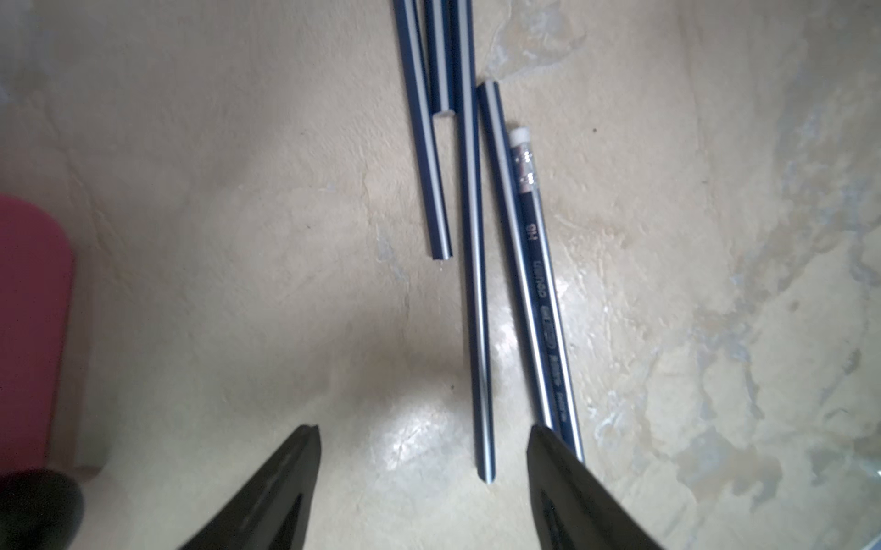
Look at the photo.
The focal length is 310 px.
With respect to the fingers, the white eraser is located on the right.
The axial distance from the jaws to the white eraser is 4.4 cm.
In the wrist camera image, pointing straight at the white eraser requires the gripper to move up.
